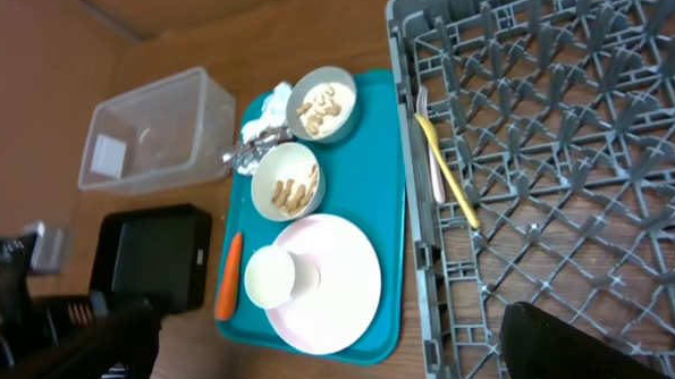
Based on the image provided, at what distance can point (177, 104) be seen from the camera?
721 millimetres

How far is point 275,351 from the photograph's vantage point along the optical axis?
0.533 metres

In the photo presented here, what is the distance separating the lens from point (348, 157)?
22.06 inches

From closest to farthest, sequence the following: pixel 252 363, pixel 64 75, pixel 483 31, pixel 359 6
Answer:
pixel 483 31 → pixel 252 363 → pixel 359 6 → pixel 64 75

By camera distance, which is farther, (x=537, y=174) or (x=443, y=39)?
(x=443, y=39)

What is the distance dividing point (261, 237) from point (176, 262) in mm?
192

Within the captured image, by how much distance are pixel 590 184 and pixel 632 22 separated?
0.655 ft

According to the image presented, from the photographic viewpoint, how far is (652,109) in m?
0.391

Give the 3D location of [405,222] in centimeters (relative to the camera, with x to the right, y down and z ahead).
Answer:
(9.0, 4.4, 49.1)

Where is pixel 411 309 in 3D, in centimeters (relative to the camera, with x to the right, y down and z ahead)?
(9.2, 15.0, 46.3)

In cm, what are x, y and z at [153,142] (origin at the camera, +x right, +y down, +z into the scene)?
(-39.8, -10.2, 78.5)

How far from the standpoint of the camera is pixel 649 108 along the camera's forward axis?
1.286 ft

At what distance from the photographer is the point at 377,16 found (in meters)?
0.613

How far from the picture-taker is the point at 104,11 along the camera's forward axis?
0.877 metres

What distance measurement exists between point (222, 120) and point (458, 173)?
0.413m

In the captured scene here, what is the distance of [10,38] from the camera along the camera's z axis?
2.476 feet

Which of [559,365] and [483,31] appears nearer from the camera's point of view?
[559,365]

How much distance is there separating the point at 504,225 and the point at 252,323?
38.4 cm

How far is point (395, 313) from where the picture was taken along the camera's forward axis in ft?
1.505

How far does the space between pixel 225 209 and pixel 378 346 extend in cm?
34.8

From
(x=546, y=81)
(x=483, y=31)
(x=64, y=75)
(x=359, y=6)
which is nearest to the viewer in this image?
(x=546, y=81)

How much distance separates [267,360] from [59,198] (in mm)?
663

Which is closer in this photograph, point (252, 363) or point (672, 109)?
point (672, 109)
